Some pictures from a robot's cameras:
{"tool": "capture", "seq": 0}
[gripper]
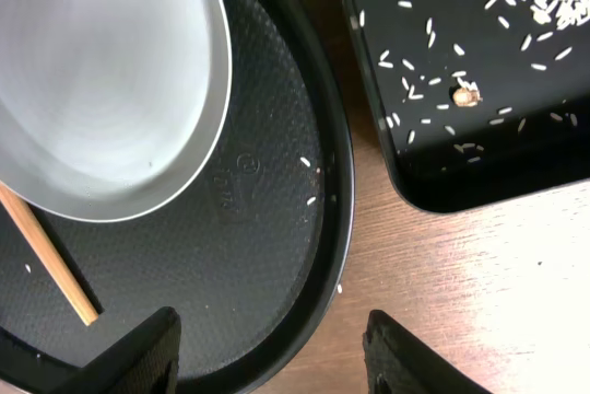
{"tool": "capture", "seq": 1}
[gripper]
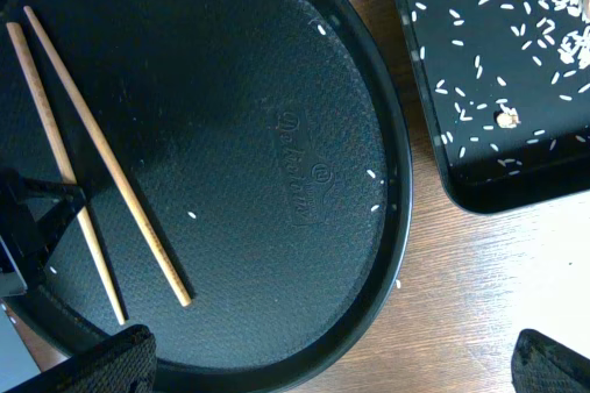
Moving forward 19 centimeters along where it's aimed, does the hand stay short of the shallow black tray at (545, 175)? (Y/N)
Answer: N
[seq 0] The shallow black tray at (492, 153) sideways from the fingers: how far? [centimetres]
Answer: Right 11.8 centimeters
